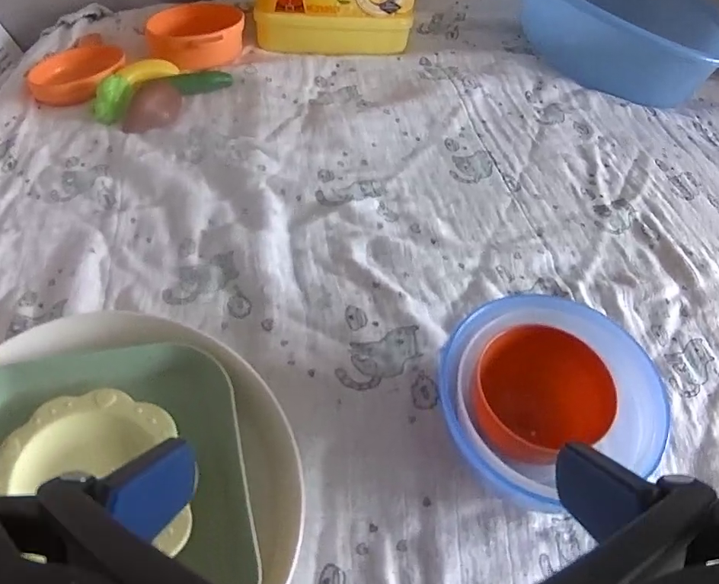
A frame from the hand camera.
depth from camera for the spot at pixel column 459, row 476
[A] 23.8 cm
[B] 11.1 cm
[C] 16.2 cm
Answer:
[A]
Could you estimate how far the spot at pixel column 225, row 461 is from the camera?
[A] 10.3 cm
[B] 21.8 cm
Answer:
[B]
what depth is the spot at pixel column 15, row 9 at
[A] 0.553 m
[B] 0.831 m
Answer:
[A]
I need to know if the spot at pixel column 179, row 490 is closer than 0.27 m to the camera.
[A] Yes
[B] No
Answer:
[A]
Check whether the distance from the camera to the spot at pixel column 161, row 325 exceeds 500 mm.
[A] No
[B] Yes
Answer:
[A]
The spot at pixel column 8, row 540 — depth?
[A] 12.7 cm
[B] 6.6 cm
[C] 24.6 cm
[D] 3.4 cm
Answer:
[B]
